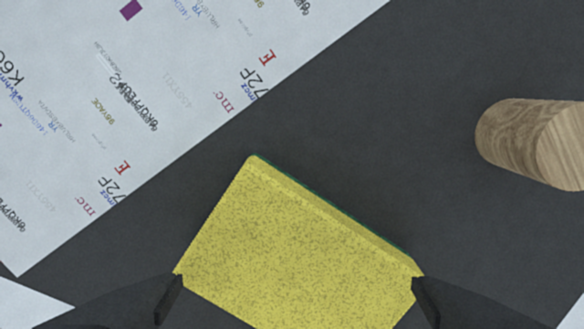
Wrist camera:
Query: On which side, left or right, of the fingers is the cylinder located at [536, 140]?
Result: Right.
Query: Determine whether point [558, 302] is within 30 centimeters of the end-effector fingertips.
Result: Yes.
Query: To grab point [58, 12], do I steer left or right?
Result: Left.
